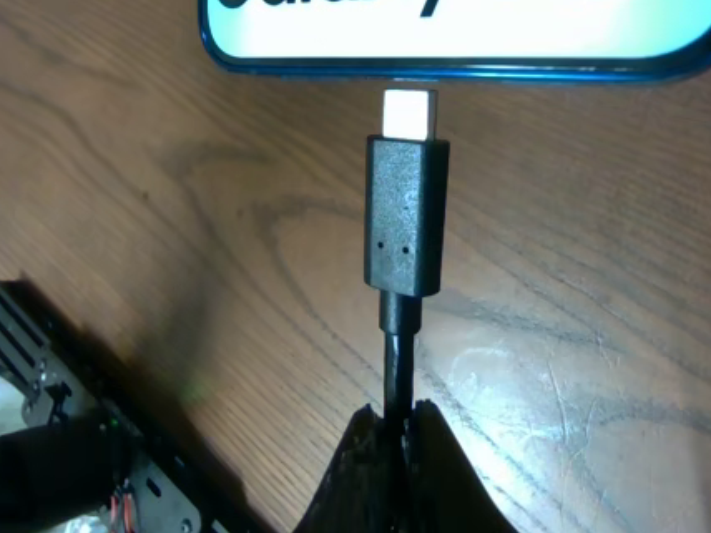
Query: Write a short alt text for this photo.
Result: A black gripper holds a black cable with its metal plug pointing at the edge of a device with a lit screen on a wooden table.
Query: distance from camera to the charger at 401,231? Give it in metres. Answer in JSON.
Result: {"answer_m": 0.079}
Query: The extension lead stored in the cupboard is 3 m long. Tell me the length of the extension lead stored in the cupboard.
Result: The extension lead stored in the cupboard is 3 m long.
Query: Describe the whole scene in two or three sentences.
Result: A black gripper at the bottom holds a black cable upright in the view, with its metal plug close to the edge of a device with a bright screen. The surface below is brown wood with visible grain and a shiny patch of reflected light. Part of some dark mechanical equipment with wires shows in the lower left corner.
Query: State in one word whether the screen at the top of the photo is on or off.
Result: On
